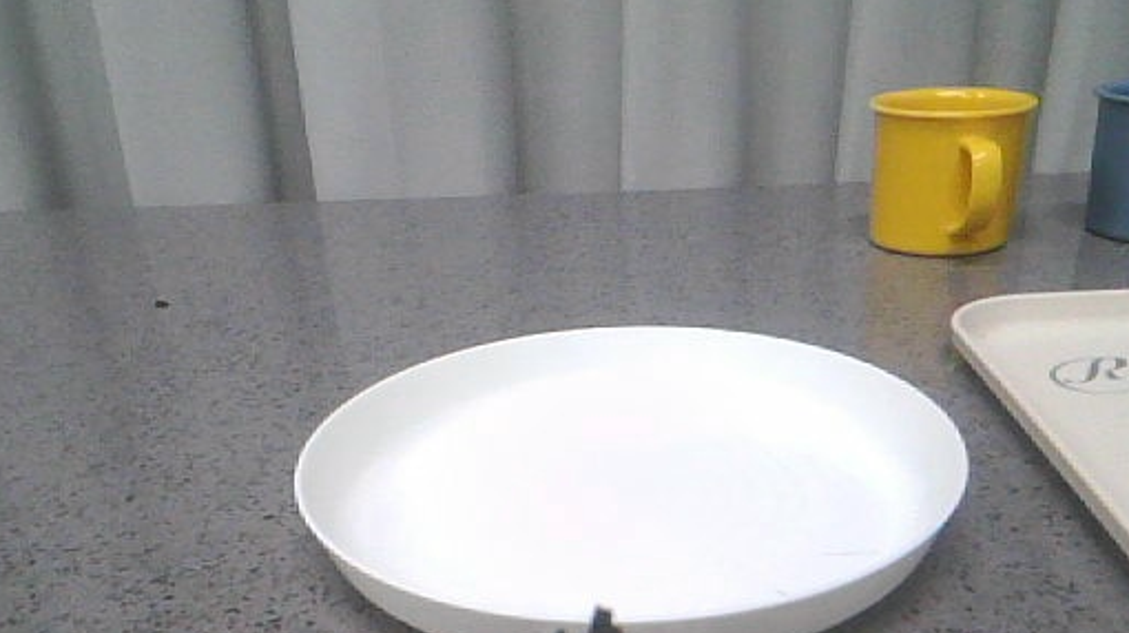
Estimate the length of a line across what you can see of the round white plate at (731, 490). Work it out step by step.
Real span ~ 17.2 cm
Edges: (297, 495), (959, 495)
Span in the image = 959 - 297 = 662 px
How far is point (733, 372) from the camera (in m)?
0.379
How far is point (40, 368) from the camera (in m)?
0.448
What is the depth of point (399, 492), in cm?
32.6
